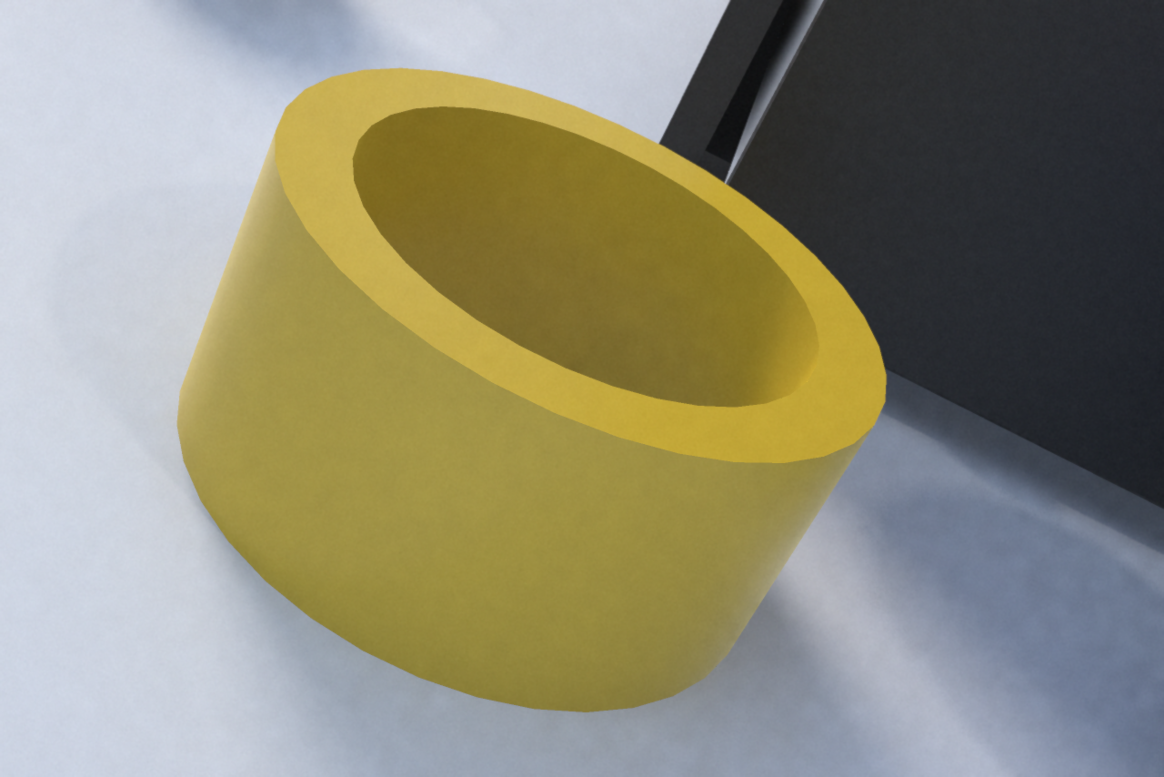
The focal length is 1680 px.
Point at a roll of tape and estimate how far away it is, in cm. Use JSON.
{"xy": [491, 447], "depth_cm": 21.4}
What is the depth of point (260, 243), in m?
0.232
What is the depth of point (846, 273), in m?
0.339
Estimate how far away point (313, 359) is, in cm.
22.2
